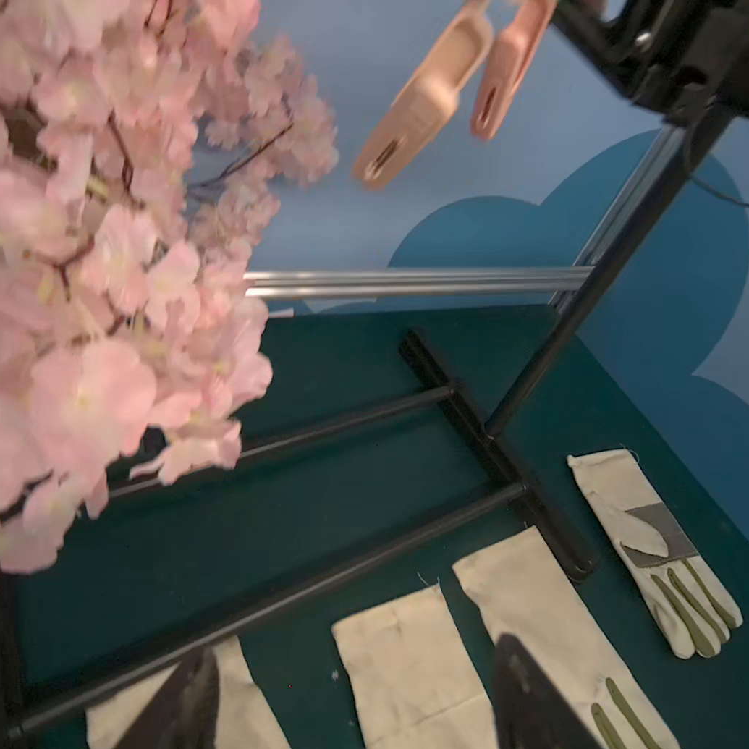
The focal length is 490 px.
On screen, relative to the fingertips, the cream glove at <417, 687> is lower.
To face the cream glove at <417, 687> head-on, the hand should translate 59 mm right and 352 mm down.
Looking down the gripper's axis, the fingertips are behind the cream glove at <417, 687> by 214 mm.
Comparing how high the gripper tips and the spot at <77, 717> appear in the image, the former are higher.
